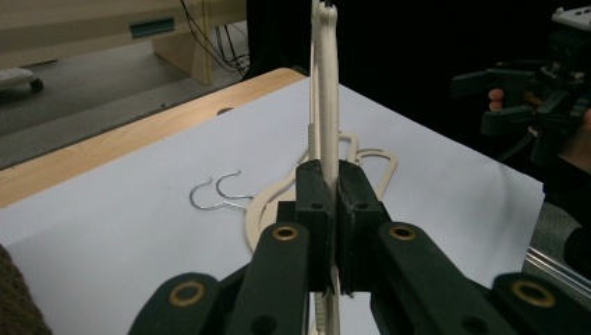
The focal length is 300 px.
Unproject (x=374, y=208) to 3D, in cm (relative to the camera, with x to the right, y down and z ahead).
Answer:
(2.0, 1.1, 7.9)

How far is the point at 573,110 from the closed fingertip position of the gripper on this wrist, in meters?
0.303

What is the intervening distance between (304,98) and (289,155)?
186mm

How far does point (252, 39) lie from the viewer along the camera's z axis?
1.538 meters

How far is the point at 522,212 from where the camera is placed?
0.447m

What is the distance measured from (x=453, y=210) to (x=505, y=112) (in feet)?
0.630

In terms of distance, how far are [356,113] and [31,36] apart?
49.26 inches

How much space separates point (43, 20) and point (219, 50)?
2.884 feet

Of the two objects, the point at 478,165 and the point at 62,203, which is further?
the point at 478,165

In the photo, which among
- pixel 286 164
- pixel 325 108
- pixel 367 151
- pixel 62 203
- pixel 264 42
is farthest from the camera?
pixel 264 42

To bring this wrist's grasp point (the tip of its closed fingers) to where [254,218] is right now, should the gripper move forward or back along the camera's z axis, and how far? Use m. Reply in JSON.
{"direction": "forward", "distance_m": 0.267}

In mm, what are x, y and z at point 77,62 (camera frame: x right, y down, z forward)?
(-1310, -631, 1797)

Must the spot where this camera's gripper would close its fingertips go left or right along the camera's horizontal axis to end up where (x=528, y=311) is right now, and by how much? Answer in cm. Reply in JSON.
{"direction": "right", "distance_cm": 3.0}

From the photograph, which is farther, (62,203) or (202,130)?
(202,130)

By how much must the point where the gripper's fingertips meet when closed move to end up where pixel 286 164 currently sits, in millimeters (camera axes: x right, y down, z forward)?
(-24, -13, 354)

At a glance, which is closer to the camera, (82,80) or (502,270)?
(502,270)

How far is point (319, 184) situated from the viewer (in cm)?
9.1

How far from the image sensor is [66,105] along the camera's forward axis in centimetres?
148.1

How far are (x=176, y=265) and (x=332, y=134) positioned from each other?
0.297m

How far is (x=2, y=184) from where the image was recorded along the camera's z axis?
15.48 inches

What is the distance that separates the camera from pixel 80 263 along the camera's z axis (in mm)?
315

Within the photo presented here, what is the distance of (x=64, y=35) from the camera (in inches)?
46.03

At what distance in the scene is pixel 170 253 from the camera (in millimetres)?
335

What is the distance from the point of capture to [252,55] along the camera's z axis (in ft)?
5.230

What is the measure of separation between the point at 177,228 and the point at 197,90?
4.992ft

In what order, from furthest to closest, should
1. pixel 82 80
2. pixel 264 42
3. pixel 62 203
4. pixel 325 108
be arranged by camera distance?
pixel 82 80
pixel 264 42
pixel 62 203
pixel 325 108

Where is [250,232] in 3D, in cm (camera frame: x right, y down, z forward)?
(-5.5, 7.8, 36.3)
